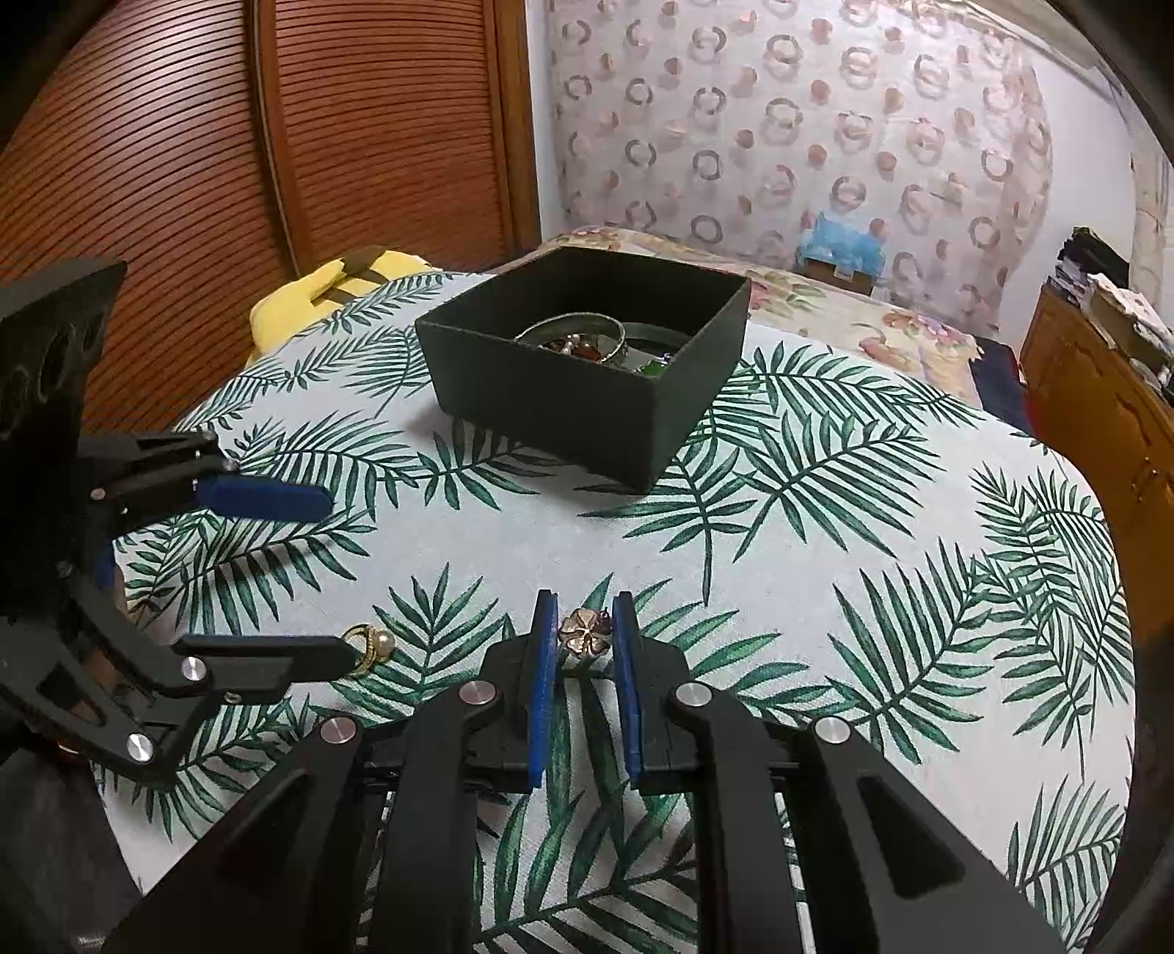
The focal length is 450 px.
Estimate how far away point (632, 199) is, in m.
1.819
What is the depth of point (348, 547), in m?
0.176
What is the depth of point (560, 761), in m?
0.117
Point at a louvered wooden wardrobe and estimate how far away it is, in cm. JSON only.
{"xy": [266, 173], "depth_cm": 54.3}
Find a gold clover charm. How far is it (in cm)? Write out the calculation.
Location: (585, 634)
Opposite edges: (585, 607), (585, 657)
Apparent span = 657 - 607 = 50 px
Actual span ≈ 1.4 cm
Distance = focal length × actual span / apparent span = 450 × 1.4 / 50 = 12.6 cm
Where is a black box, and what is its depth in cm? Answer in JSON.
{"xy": [617, 422], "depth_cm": 16.8}
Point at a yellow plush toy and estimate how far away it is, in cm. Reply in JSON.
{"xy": [307, 299], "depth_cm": 55.4}
